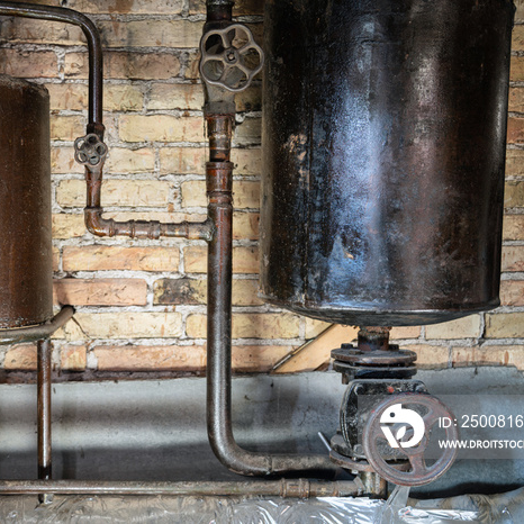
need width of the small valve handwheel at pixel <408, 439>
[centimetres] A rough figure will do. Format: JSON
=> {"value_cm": 17}
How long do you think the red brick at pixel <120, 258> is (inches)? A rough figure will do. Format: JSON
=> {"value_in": 11}
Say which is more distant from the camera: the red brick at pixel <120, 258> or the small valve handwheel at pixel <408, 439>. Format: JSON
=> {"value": "red brick"}
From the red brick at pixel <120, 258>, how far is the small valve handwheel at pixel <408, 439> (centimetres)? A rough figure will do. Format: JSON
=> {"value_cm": 73}
